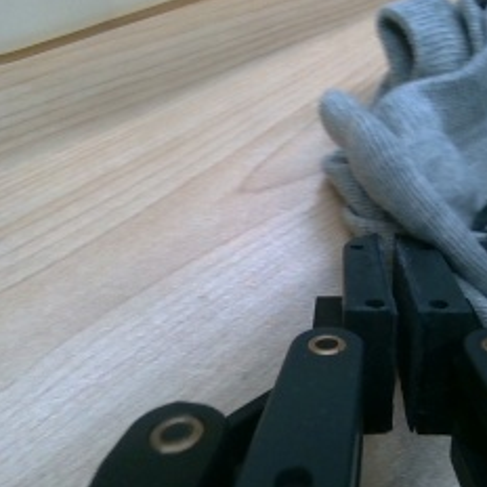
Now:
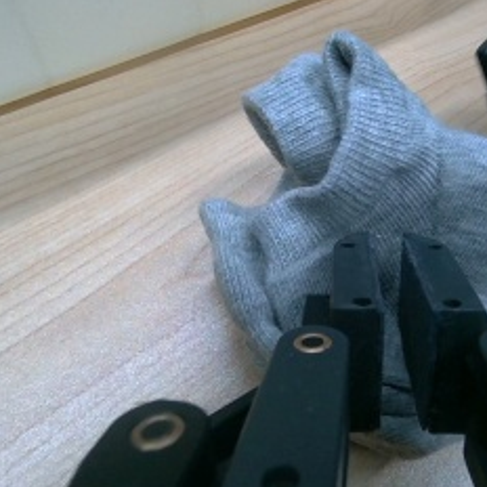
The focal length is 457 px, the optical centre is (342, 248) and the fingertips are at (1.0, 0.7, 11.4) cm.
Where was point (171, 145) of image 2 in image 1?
[224, 76]
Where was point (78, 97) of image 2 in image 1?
[136, 30]
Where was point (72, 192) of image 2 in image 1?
[134, 114]
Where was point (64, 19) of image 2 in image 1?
out of view
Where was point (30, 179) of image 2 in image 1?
[96, 101]
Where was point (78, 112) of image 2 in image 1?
[138, 43]
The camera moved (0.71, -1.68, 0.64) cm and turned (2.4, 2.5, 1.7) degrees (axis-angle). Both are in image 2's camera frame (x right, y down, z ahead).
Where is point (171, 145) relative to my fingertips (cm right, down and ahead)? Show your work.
Same point in image 1: (224, 76)
Lens distortion: small
Without the rotation = (224, 76) rotated by (-2.4, -2.5, -1.7) degrees = (200, 99)
Disparity in y = 99 - 145 = -46 px
Pixels from centre = 99 - 248 = -149 px
Depth = (focal length * move down - pixels from centre * move ahead) / disparity = (457 * (-1.68) - (-149) * 0.64) / (-46) = (-767.76 - (-95.36)) / (-46) = -672.4 / (-46) = 14.6 cm
Right of the camera = (x - centre x) * depth / focal length = (171 - 342) * 14.6 / 457 = -5.5 cm
Down from the camera = (y - centre y) * depth / focal length = (145 - 248) * 14.6 / 457 = -3.3 cm
Offset = (right, down, depth) - fingertips = (-5.5, -3.3, 14.6) - (1.0, 0.7, 11.4) = (-6.5, -4.0, 3.2) cm
Between the fingers? no
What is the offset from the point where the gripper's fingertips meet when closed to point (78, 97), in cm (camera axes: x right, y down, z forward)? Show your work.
Same point in image 1: (136, 30)
Lens distortion: small
Without the rotation = (136, 30) rotated by (-2.4, -2.5, -1.7) degrees = (109, 55)
Disparity in y = 55 - 97 = -42 px
Pixels from centre = 55 - 248 = -193 px
Depth = (focal length * move down - pixels from centre * move ahead) / disparity = (457 * (-1.68) - (-193) * 0.64) / (-42) = (-767.76 - (-123.52)) / (-42) = -644.24 / (-42) = 15.3 cm
Right of the camera = (x - centre x) * depth / focal length = (78 - 342) * 15.3 / 457 = -8.8 cm
Down from the camera = (y - centre y) * depth / focal length = (97 - 248) * 15.3 / 457 = -5.1 cm
Offset = (right, down, depth) - fingertips = (-8.8, -5.1, 15.3) - (1.0, 0.7, 11.4) = (-9.8, -5.8, 3.9) cm
Between the fingers? no
